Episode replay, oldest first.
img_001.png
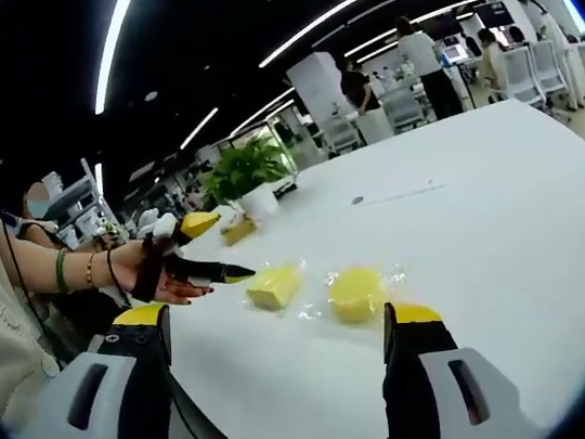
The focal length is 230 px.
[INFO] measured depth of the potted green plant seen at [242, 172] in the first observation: 82.1 cm
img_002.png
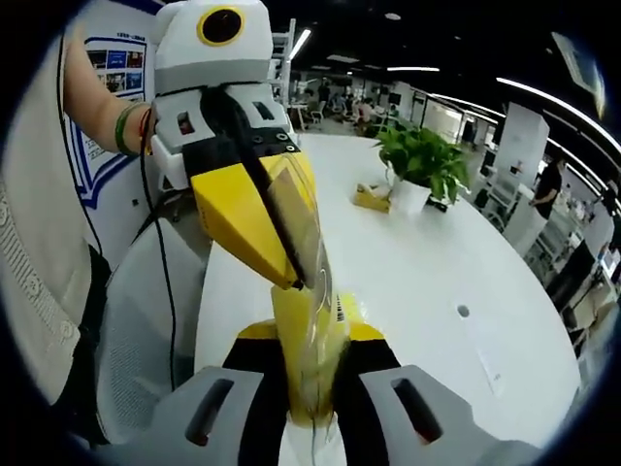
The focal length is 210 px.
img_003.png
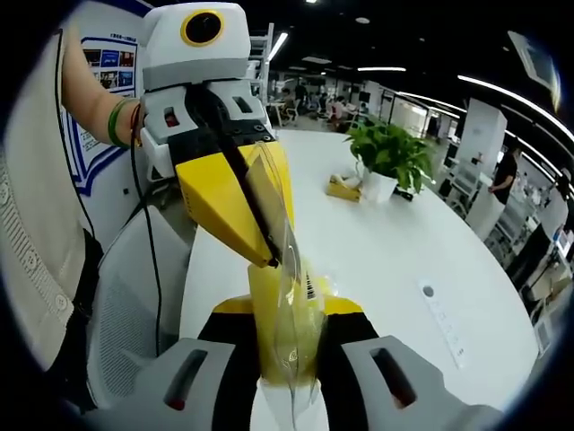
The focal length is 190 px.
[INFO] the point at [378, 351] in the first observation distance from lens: 22.4 cm
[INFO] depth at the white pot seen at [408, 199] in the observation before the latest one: 66.6 cm
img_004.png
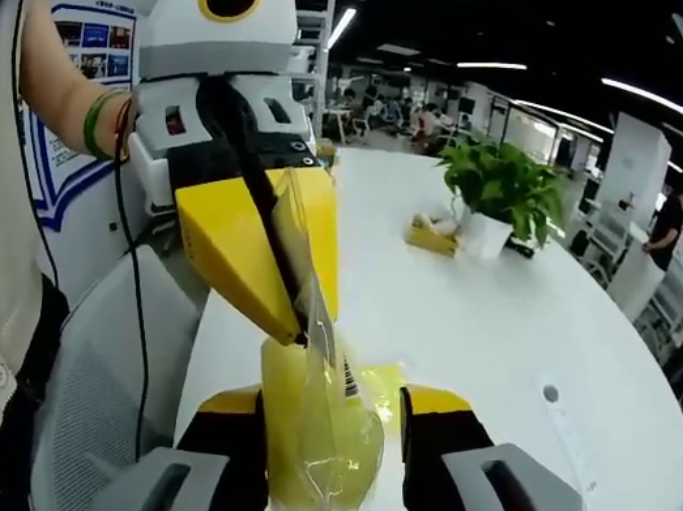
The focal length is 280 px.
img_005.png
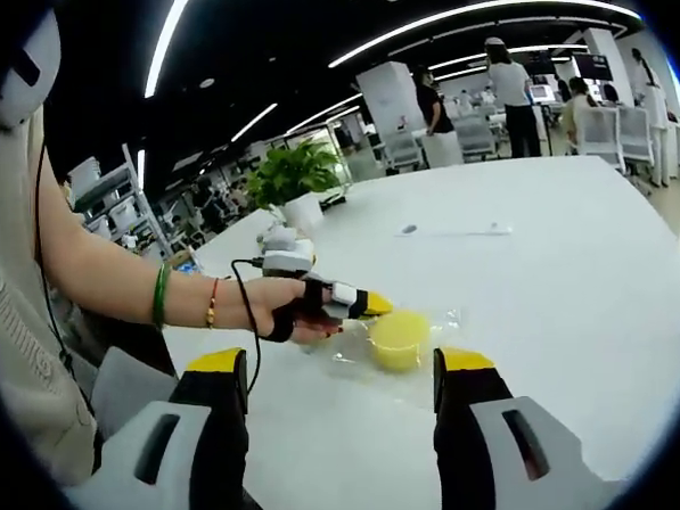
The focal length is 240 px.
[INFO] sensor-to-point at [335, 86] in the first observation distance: 473.4 cm
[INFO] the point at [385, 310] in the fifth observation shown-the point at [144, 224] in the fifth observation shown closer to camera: The point at [385, 310] in the fifth observation shown
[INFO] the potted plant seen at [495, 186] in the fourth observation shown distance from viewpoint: 52.4 cm
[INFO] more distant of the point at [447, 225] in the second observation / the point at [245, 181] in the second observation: The point at [447, 225] in the second observation
